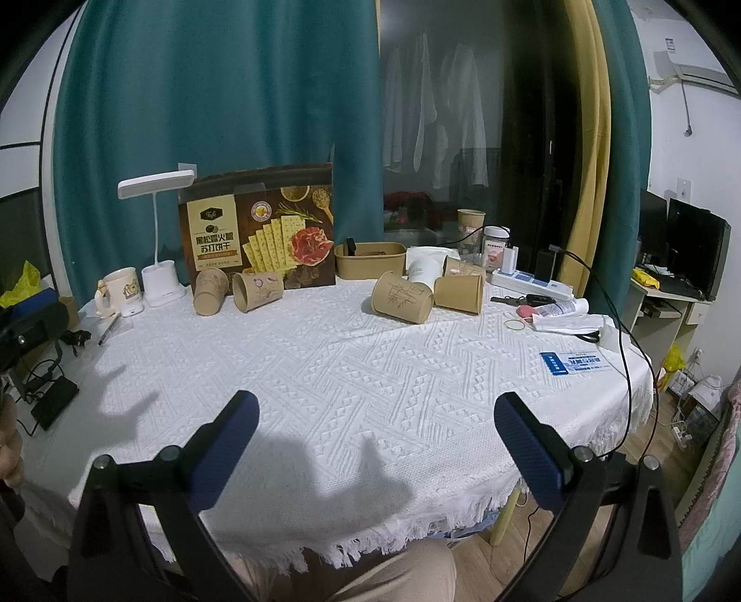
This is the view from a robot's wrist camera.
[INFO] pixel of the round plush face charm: Not in this picture
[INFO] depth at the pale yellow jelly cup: No pale yellow jelly cup visible
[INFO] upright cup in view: Yep
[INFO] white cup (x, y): (x=424, y=270)
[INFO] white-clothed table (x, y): (x=361, y=371)
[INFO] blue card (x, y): (x=574, y=361)
